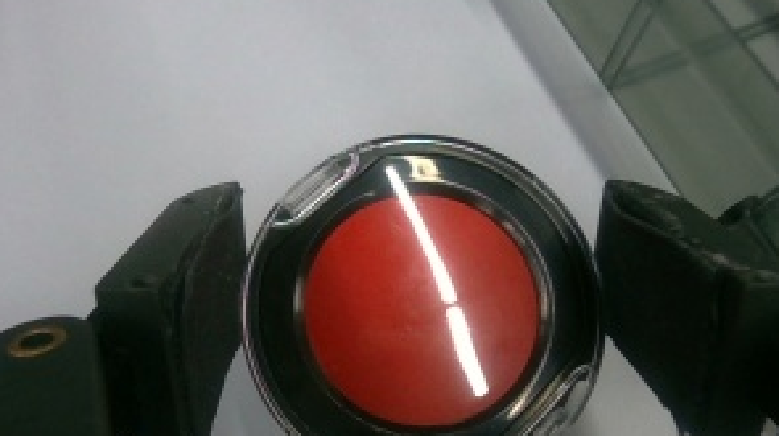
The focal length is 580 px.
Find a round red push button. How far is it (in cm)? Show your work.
Pixel: (421, 299)
Opposite edges: (370, 207), (474, 415)
Span in the image = √((474 − 370)² + (415 − 207)²) = 233 px
True span ≈ 3.5 cm
Depth = focal length × true span / span in the image = 580 × 3.5 / 233 = 8.7 cm
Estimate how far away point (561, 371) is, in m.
0.085
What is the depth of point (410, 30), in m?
0.156
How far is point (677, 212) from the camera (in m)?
0.084
